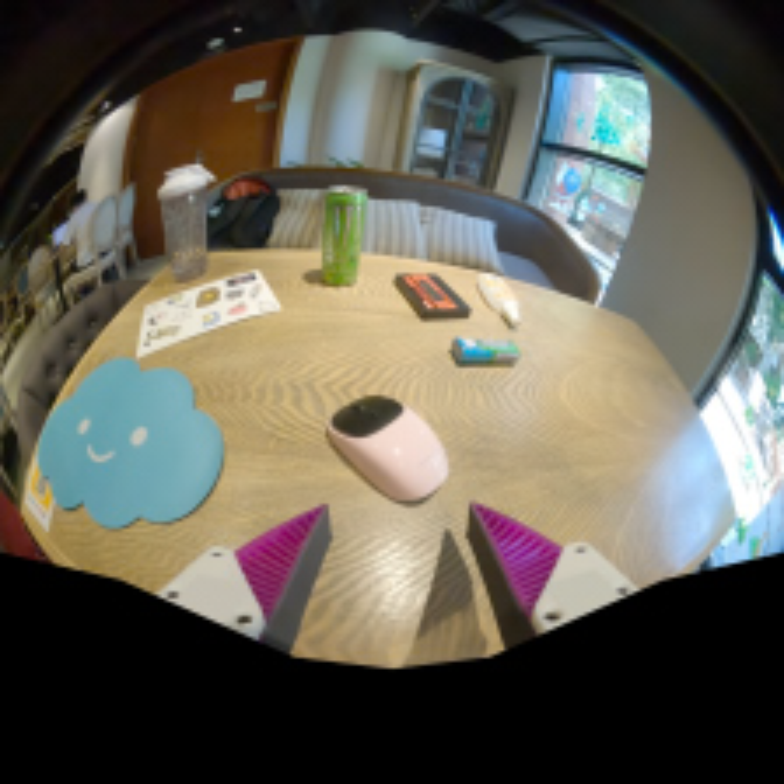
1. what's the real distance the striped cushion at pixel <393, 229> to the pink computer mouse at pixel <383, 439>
about 107.9 cm
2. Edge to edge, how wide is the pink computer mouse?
about 5.8 cm
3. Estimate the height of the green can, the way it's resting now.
about 14.1 cm
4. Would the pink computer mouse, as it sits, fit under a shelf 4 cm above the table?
yes
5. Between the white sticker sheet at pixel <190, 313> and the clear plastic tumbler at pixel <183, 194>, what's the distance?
about 20.6 cm
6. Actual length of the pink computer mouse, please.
about 9.3 cm
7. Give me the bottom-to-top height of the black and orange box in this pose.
about 1.7 cm
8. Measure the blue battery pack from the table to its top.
about 2.2 cm
